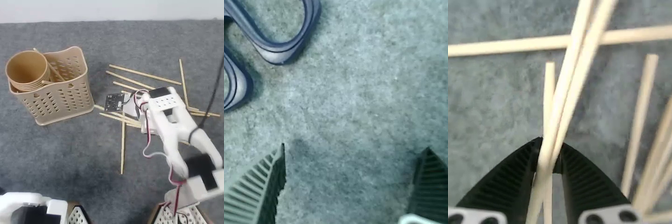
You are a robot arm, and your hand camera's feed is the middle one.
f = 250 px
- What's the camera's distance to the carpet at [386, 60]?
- Approximately 0.112 metres
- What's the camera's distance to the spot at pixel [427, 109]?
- Approximately 0.115 metres
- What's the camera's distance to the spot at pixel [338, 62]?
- Approximately 0.113 metres
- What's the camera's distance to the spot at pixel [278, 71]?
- Approximately 0.114 metres
